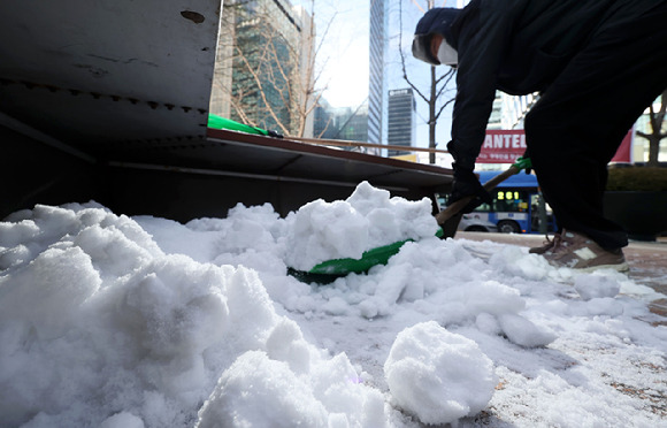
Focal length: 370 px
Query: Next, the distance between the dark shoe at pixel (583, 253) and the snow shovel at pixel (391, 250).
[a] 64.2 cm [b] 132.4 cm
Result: a
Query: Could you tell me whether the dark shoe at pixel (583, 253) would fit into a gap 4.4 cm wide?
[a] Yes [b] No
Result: b
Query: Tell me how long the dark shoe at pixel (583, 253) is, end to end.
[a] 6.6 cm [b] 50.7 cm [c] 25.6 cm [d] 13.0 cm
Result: c
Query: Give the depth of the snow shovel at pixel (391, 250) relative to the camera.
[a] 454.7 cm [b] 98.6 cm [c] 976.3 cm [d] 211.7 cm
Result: b
